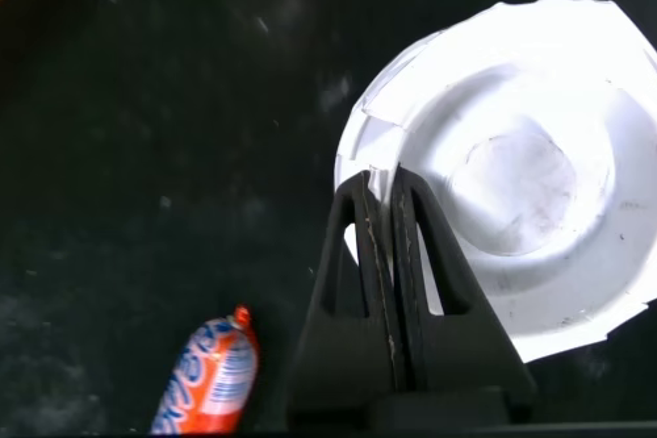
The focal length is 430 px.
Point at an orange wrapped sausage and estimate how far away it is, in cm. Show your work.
Location: (208, 382)
Endpoints: (178, 362), (250, 390)
Apparent size = √((250 − 178)² + (390 − 362)²) = 77 px
Physical size ≈ 2.8 cm
Depth = focal length × physical size ÷ apparent size = 430 × 2.8 ÷ 77 = 15.6 cm
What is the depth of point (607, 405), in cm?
16.5
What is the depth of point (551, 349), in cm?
12.7
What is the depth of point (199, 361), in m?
0.146
